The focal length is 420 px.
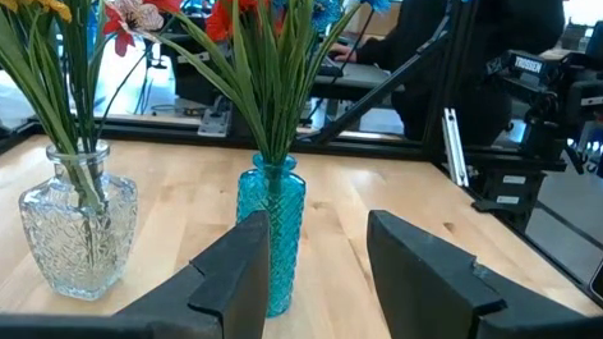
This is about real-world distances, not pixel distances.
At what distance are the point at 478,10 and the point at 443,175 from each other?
0.999ft

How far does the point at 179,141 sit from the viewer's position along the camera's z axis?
75.5cm

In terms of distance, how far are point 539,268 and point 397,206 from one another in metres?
0.189

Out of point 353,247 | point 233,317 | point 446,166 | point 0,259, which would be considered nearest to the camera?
point 233,317

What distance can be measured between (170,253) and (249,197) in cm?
15.6

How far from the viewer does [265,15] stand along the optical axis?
0.252 metres

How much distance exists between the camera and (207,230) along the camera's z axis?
47.5 centimetres

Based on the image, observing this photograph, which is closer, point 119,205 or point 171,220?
point 119,205

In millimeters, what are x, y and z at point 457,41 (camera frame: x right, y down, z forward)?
(276, -226, 740)

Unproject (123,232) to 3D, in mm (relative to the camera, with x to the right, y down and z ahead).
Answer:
(-153, 54, 349)

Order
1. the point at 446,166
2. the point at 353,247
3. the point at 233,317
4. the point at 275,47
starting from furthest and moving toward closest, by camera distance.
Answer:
the point at 446,166 → the point at 353,247 → the point at 275,47 → the point at 233,317

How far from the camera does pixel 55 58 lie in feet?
0.851

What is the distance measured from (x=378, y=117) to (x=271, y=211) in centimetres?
62.8

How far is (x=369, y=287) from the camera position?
0.412 metres

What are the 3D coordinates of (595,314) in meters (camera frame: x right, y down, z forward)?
(0.287, 0.141, 0.416)

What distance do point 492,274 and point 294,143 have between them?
0.711 m

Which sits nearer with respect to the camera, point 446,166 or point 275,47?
point 275,47

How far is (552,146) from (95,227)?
85.9 cm

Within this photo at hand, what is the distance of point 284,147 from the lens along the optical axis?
30.4 centimetres

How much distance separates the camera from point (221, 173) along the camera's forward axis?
63.8cm

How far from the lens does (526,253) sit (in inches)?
20.35

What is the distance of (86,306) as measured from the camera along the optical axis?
0.334 metres
